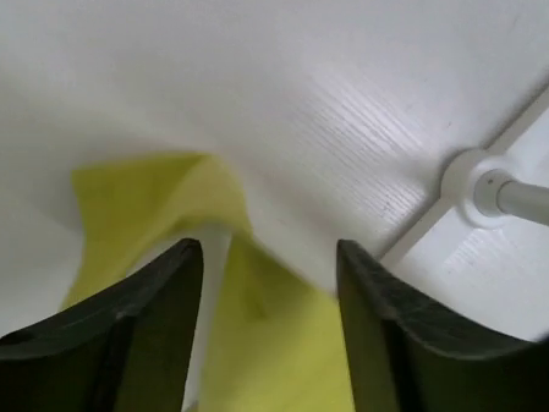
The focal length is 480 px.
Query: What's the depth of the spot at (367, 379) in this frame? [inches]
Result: 3.8 in.
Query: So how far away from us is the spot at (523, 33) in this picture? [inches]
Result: 14.5 in.
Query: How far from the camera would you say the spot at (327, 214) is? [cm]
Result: 36.5 cm.
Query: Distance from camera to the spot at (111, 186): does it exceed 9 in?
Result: Yes.
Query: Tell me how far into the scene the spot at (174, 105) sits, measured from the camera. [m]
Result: 0.337 m.
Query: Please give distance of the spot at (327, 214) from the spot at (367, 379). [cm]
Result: 27.0 cm.
